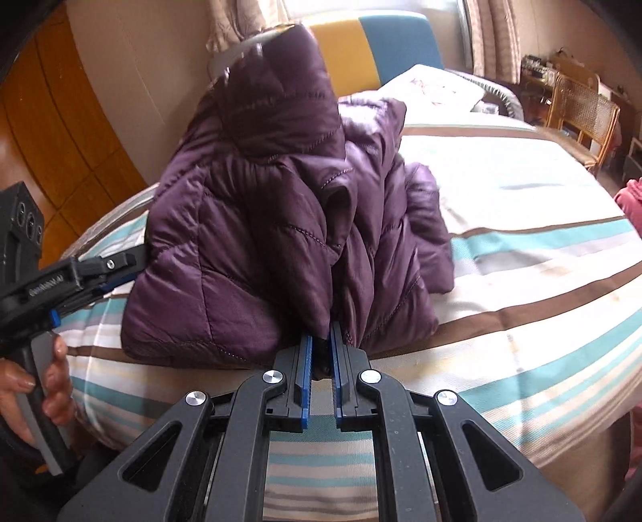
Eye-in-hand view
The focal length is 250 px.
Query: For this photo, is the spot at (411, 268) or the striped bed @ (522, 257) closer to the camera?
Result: the spot at (411, 268)
